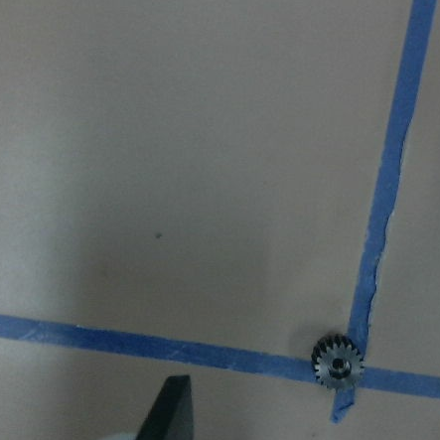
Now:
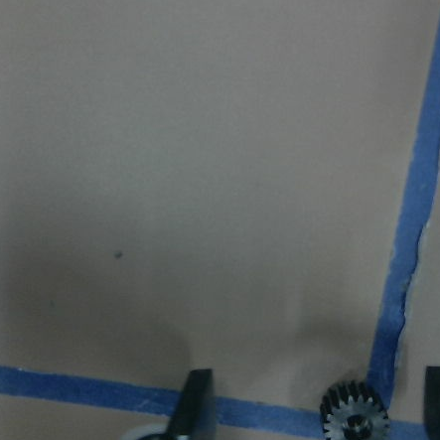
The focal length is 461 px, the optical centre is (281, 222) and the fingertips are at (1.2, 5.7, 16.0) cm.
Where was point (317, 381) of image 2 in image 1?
[309, 335]
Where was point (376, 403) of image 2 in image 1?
[354, 349]
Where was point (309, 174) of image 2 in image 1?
[303, 174]
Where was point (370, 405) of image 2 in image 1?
[350, 350]
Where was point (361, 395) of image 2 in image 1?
[342, 343]
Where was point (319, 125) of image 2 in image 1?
[311, 138]
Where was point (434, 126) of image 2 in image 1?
[397, 141]
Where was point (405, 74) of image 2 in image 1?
[375, 101]
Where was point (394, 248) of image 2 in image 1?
[368, 232]
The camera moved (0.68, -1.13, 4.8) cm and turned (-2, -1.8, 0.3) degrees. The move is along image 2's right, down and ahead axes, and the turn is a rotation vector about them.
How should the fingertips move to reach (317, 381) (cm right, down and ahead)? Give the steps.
Match in image 1: (309, 335)
Lens distortion: small
With the camera's turn undone = (309, 335) rotated by (2, 1.8, -0.3) degrees = (324, 318)
Disparity in y = 318 - 381 = -63 px
Pixels from centre = 318 - 222 = 96 px
Depth = (focal length * move down - pixels from centre * move ahead) / disparity = (461 * (-1.13) - 96 * 4.8) / (-63) = (-520.93 - 460.8) / (-63) = -981.73 / (-63) = 15.6 cm
Right of the camera = (x - centre x) * depth / focal length = (317 - 281) * 15.6 / 461 = 1.2 cm
Down from the camera = (y - centre y) * depth / focal length = (381 - 222) * 15.6 / 461 = 5.4 cm
From the fingertips = (right, down, depth) - fingertips = (1.2, 5.4, 15.6) - (1.2, 5.7, 16.0) = (0.0, -0.3, -0.4) cm
Between the fingers? yes
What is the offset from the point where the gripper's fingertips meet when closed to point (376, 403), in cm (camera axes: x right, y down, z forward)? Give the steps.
Match in image 1: (354, 349)
Lens distortion: small
With the camera's turn undone = (354, 349) rotated by (2, 1.8, -0.3) degrees = (369, 332)
Disparity in y = 332 - 403 = -71 px
Pixels from centre = 332 - 222 = 110 px
Depth = (focal length * move down - pixels from centre * move ahead) / disparity = (461 * (-1.13) - 110 * 4.8) / (-71) = (-520.93 - 528) / (-71) = -1048.93 / (-71) = 14.8 cm
Right of the camera = (x - centre x) * depth / focal length = (376 - 281) * 14.8 / 461 = 3.0 cm
Down from the camera = (y - centre y) * depth / focal length = (403 - 222) * 14.8 / 461 = 5.8 cm
From the fingertips = (right, down, depth) - fingertips = (3.0, 5.8, 14.8) - (1.2, 5.7, 16.0) = (1.8, 0.1, -1.2) cm
Between the fingers? yes
